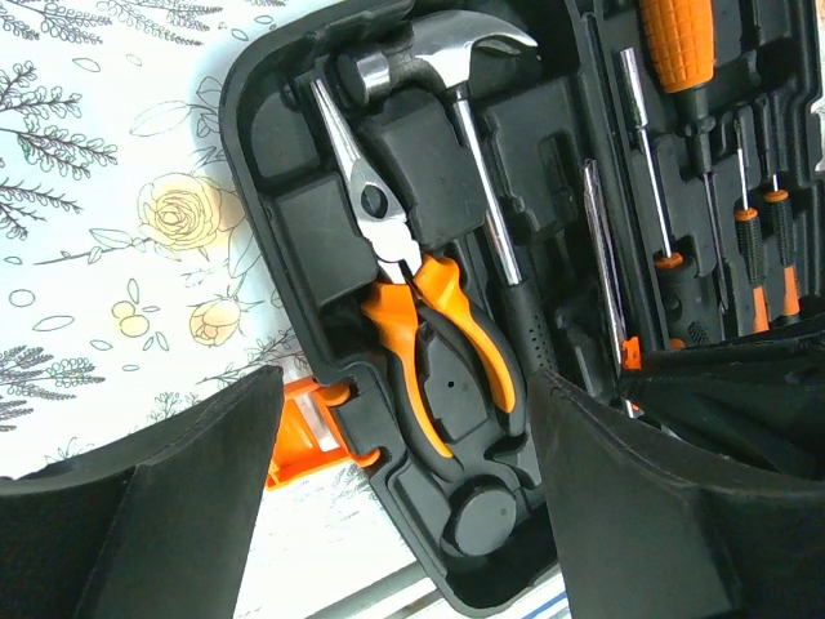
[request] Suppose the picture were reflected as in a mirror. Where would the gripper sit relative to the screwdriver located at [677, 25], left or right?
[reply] right
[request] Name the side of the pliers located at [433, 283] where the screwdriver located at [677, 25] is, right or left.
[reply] right
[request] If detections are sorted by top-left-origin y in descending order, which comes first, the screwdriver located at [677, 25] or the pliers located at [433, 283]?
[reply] the pliers
